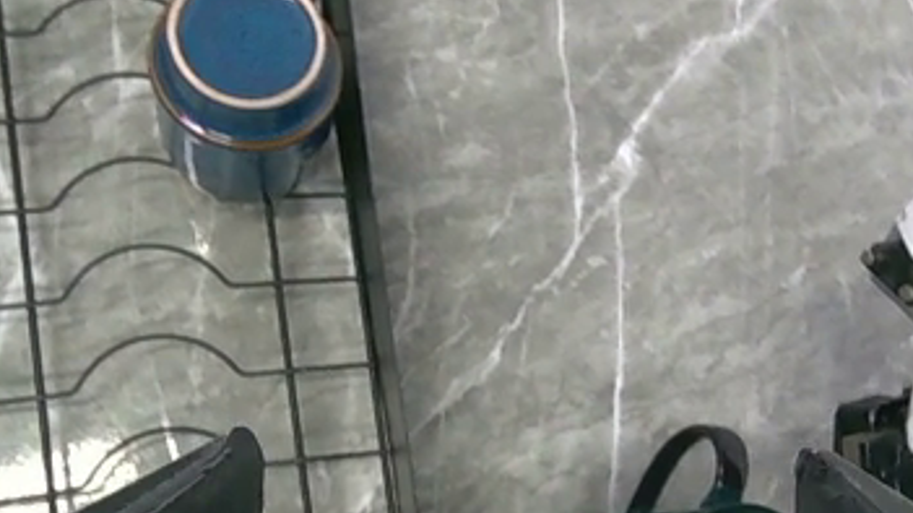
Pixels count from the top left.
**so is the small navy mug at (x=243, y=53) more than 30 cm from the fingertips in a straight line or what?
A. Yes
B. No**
B.

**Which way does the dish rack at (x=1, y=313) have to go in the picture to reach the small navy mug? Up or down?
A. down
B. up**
B.

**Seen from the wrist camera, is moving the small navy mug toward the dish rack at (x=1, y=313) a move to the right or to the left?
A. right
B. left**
B.

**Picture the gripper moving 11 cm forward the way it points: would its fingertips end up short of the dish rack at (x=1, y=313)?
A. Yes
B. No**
A.

